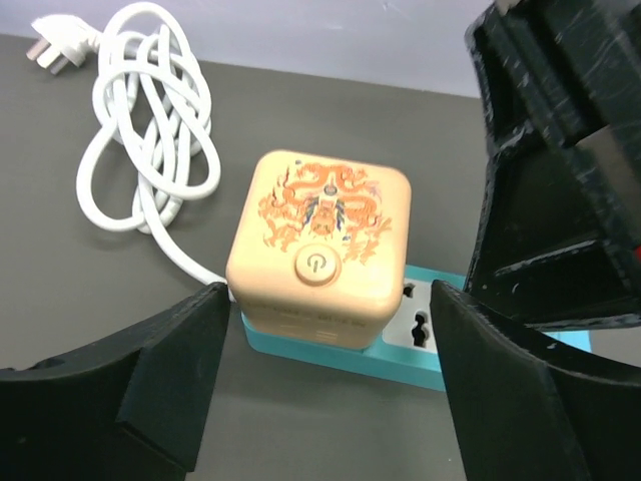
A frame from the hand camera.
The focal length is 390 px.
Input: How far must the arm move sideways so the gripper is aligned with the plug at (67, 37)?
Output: Looks like 18.3 cm left.
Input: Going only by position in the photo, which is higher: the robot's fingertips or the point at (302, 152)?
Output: In the photo, the point at (302, 152) appears higher than the robot's fingertips.
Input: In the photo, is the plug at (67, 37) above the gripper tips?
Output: Yep.
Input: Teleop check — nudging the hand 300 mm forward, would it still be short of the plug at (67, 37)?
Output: nope
